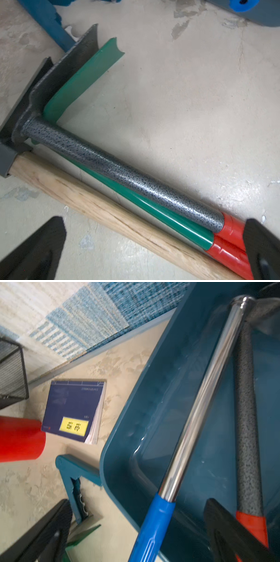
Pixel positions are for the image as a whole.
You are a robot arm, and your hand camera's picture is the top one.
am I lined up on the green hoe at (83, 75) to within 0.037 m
Nope.
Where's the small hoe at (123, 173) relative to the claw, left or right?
left
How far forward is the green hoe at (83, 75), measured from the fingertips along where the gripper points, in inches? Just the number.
5.0
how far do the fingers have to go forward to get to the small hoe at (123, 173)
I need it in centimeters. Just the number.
8.5
